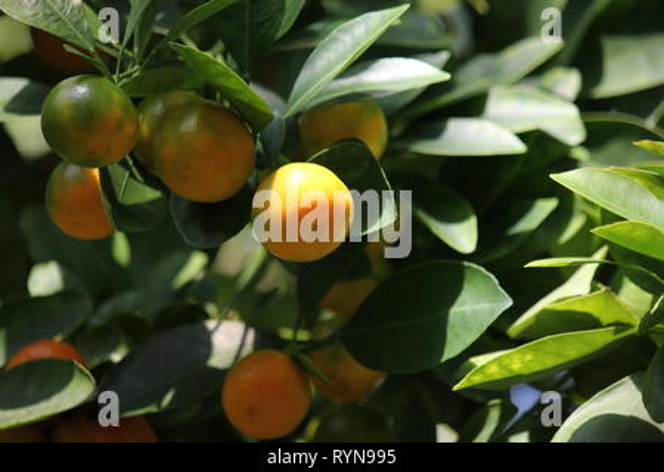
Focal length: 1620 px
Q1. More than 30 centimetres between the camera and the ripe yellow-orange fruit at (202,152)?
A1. Yes

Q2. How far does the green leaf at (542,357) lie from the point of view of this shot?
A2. 59.1 centimetres

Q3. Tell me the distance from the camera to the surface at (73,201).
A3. 60.2 centimetres

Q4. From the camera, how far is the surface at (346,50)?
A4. 59.5 centimetres

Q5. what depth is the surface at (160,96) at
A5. 60.0 centimetres

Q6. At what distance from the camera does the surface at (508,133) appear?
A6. 66.2 centimetres

